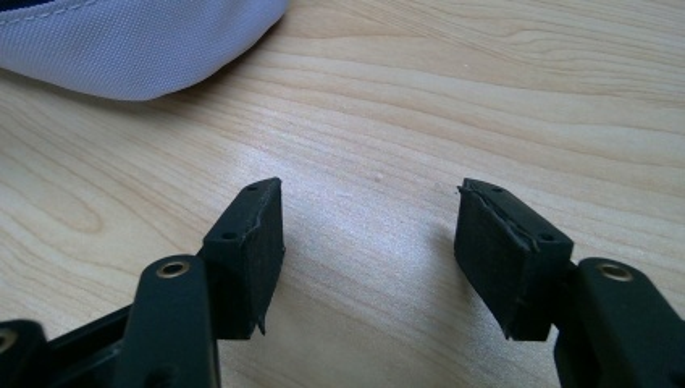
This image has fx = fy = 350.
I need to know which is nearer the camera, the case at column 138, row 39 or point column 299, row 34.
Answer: the case at column 138, row 39
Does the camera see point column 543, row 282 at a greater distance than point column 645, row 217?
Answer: nope
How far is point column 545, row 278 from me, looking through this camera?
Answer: 2.6 inches
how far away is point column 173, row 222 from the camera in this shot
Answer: 4.4 inches
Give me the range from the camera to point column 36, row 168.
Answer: 4.8 inches
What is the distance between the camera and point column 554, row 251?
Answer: 2.5 inches
